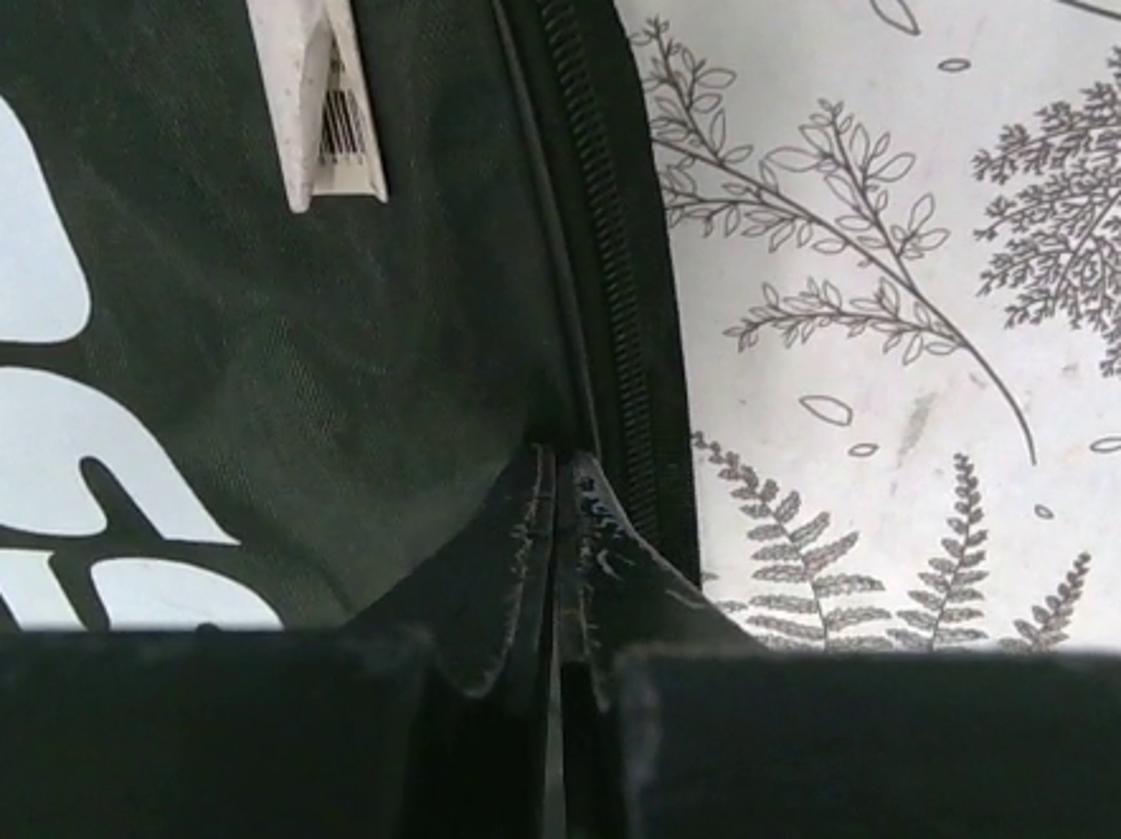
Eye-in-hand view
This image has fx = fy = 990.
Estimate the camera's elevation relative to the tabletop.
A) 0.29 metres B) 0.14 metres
B

